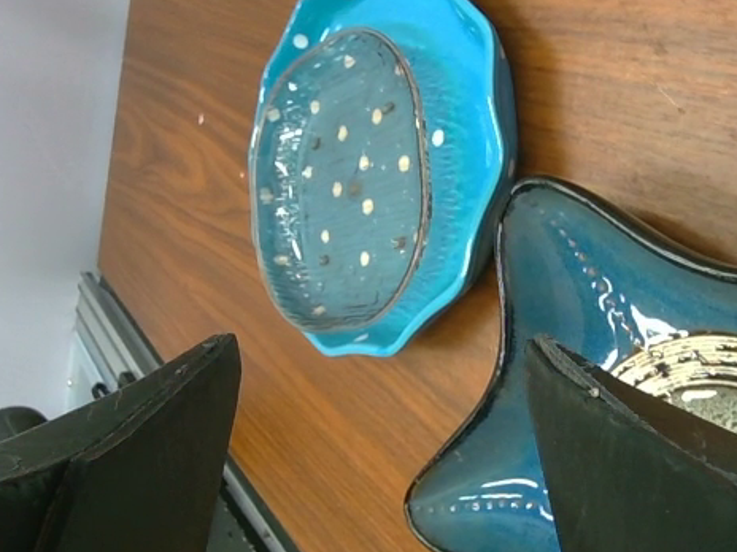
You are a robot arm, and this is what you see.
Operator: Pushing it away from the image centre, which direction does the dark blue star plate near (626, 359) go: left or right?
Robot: right
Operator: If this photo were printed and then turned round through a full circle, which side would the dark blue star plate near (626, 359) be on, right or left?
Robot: right
